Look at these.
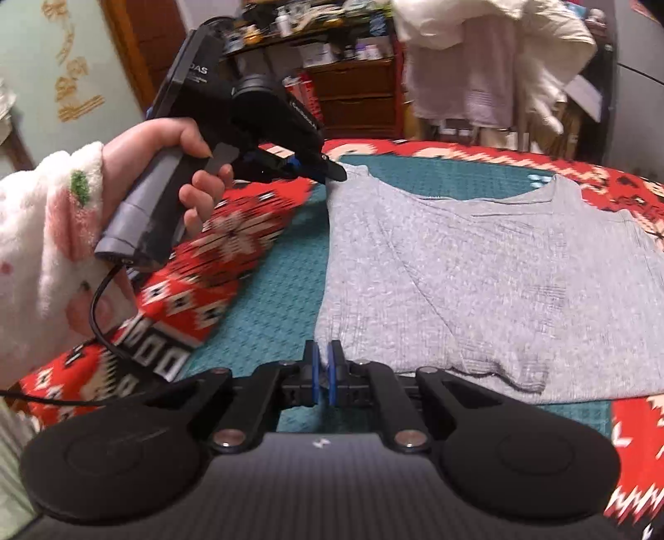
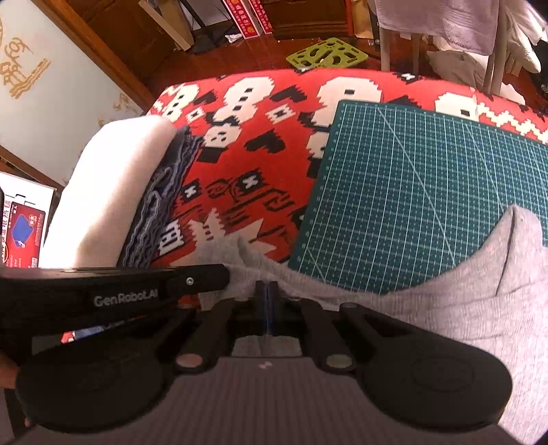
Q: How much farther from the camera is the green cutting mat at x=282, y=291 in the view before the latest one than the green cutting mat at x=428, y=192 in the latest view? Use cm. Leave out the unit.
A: 8.9
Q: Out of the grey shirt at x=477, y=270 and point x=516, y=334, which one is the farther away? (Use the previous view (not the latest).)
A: grey shirt at x=477, y=270
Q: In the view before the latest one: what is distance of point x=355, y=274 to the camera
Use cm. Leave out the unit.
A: 22.8
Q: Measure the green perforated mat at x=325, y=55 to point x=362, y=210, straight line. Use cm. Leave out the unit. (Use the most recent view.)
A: 110.0
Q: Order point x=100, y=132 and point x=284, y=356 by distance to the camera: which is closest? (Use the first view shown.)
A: point x=284, y=356
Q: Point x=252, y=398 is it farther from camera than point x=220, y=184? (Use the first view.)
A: no
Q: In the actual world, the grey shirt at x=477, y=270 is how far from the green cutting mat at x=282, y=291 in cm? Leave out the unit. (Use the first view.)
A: 15.6
